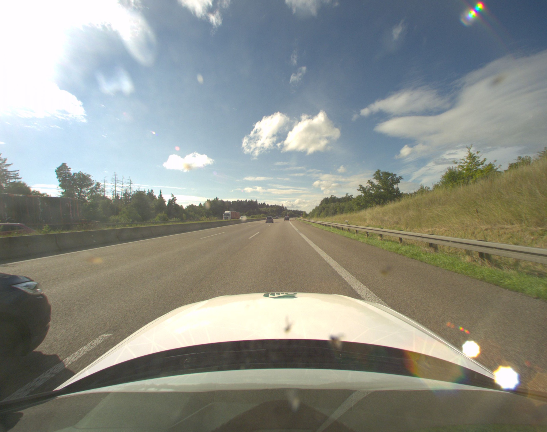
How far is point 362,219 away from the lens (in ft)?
75.6

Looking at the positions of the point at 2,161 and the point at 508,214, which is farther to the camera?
the point at 2,161

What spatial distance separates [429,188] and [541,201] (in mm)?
8879

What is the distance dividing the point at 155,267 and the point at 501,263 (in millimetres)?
9845

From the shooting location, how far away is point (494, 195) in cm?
862

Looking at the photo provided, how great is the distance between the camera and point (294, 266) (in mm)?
6117

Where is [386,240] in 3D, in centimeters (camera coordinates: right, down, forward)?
(621, 142, 1170)

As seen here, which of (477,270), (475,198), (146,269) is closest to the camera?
(477,270)

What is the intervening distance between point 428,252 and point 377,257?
2.15 meters

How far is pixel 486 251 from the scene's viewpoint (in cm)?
533

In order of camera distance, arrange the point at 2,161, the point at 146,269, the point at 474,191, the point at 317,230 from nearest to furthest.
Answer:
the point at 146,269
the point at 474,191
the point at 317,230
the point at 2,161

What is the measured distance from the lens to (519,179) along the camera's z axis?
10.1 meters

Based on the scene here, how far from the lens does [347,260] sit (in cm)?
682

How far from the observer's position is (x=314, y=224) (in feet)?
106

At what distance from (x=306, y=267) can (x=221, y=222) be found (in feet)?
105

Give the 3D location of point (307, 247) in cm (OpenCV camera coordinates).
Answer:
(143, 154, 974)

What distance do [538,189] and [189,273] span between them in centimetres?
1285

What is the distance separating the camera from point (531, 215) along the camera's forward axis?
7.05m

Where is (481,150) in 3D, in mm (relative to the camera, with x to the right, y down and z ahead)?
(14461, -4458, 14489)

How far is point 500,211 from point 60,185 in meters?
99.9

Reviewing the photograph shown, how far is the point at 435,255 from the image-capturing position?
6.68 meters

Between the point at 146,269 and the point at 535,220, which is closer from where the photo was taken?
the point at 146,269

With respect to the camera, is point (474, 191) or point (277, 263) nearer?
point (277, 263)
